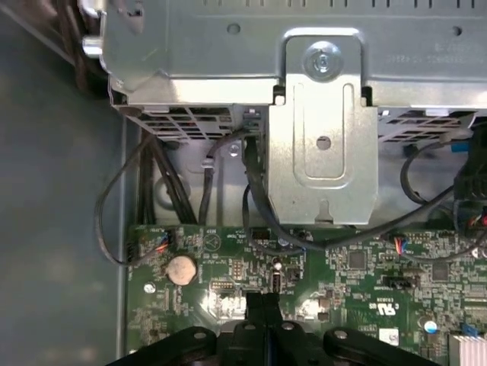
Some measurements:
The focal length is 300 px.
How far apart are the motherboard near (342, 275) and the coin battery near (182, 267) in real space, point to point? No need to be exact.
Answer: 112mm
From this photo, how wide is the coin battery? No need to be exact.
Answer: 21mm
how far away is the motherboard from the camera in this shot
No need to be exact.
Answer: 211mm
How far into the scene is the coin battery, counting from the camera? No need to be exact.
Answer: 208mm
